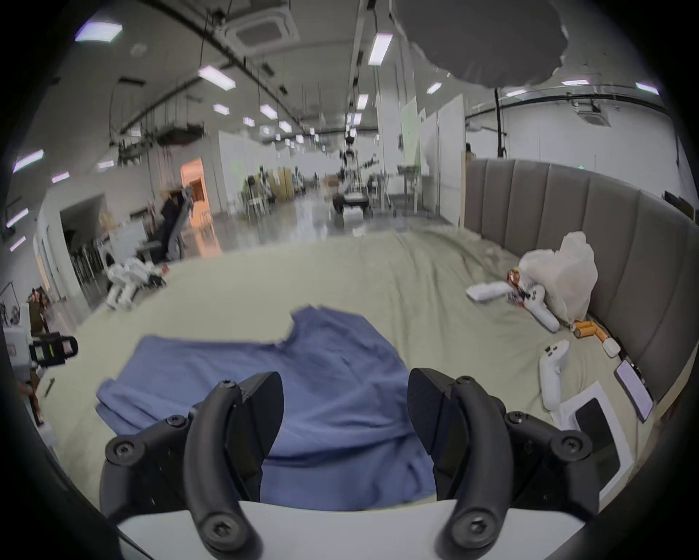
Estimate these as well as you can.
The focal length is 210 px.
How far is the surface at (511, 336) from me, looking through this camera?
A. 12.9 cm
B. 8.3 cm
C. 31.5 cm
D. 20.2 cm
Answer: C.
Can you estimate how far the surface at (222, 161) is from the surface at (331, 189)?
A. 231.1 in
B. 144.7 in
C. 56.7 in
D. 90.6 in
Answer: B.
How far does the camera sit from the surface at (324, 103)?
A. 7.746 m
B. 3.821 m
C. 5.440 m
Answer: C.
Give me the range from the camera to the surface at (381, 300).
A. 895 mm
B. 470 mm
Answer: B.
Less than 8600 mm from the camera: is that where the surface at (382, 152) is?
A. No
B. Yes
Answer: B.
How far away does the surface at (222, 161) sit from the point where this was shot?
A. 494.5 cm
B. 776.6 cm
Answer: A.
